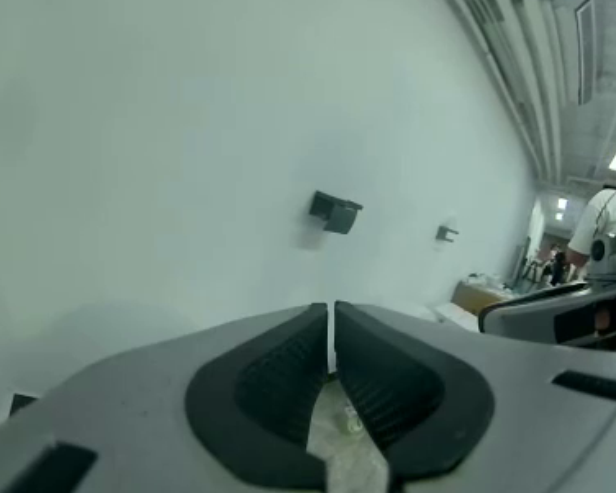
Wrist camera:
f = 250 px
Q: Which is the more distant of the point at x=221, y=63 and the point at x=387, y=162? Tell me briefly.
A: The point at x=387, y=162, I'd say.
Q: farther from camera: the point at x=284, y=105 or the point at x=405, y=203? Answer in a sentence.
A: It would be the point at x=405, y=203.
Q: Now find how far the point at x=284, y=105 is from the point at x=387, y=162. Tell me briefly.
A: About 59.6 cm, straight-line.
